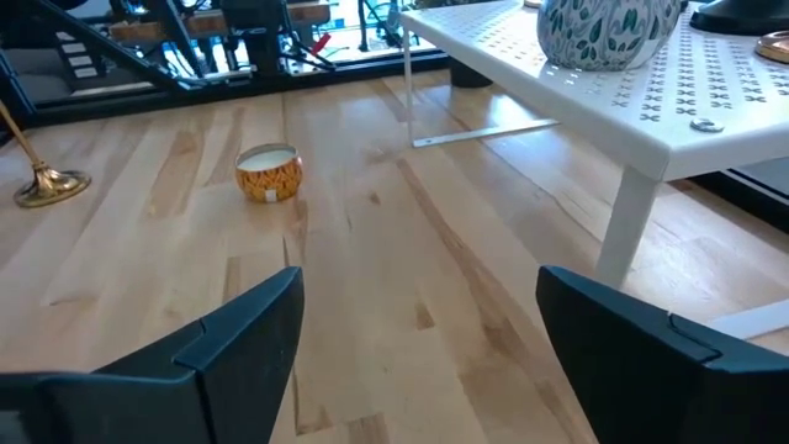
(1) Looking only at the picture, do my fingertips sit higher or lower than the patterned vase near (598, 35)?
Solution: lower
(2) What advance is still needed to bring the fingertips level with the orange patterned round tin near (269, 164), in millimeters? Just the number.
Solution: 283
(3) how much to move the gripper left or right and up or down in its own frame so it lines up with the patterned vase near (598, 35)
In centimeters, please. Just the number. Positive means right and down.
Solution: (8.3, -7.2)
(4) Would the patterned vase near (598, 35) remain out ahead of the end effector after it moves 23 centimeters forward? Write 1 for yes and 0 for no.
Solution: 0
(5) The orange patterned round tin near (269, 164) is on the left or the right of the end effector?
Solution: left
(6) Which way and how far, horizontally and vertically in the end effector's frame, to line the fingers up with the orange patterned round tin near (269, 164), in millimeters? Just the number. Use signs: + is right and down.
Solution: (-128, 27)
